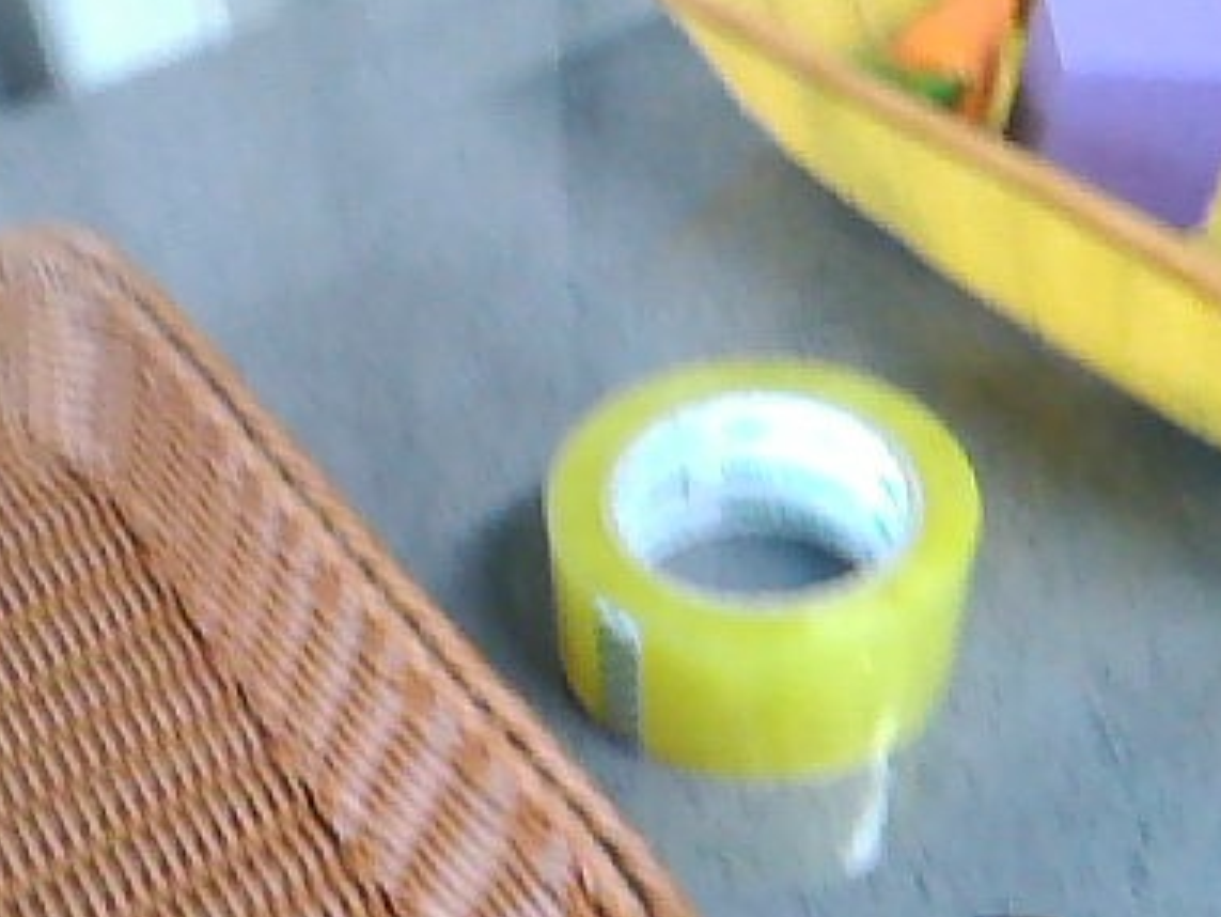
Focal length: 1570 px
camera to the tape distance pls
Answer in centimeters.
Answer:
37.9
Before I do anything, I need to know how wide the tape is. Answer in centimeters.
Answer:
10.5
